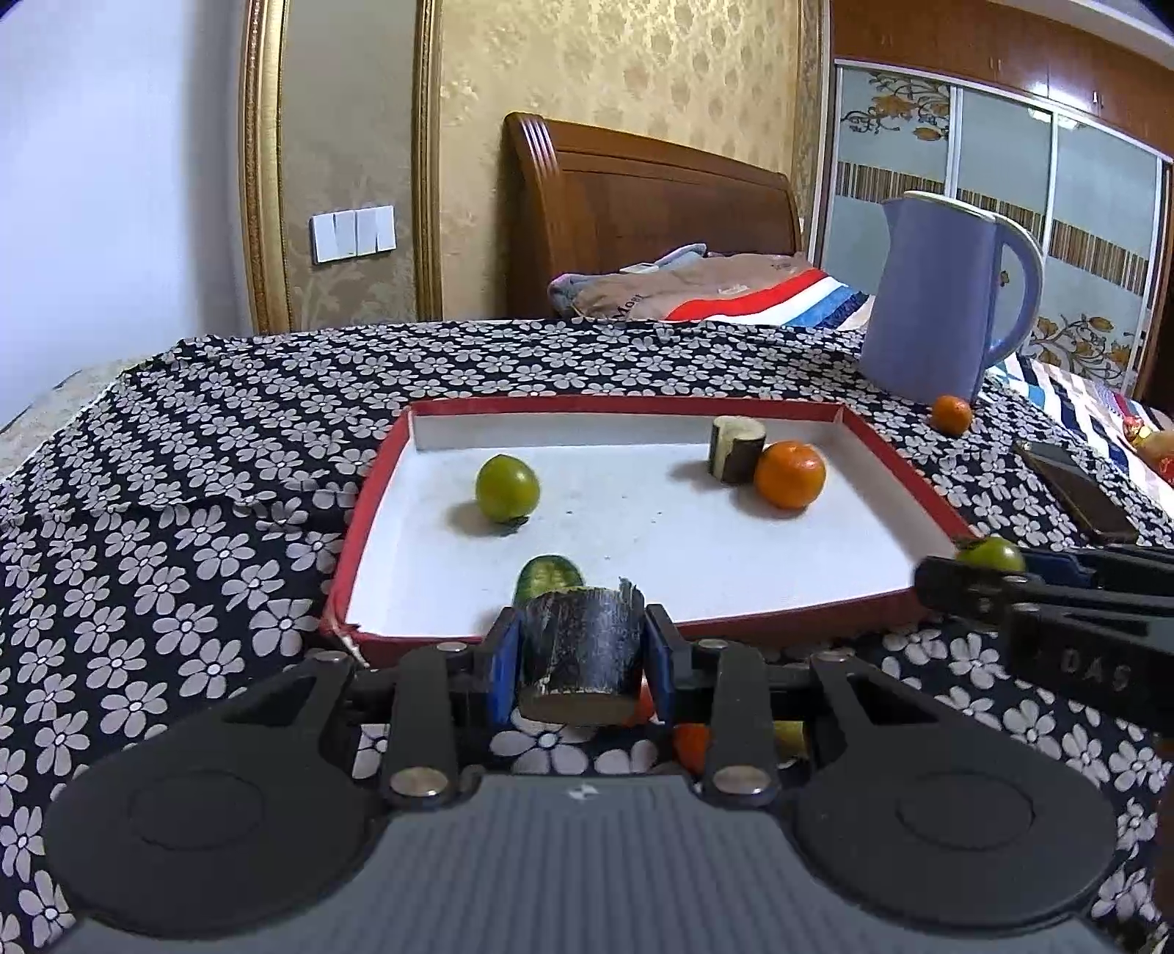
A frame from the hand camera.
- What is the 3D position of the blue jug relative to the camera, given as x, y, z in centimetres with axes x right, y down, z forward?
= 38.9, -19.9, 46.7
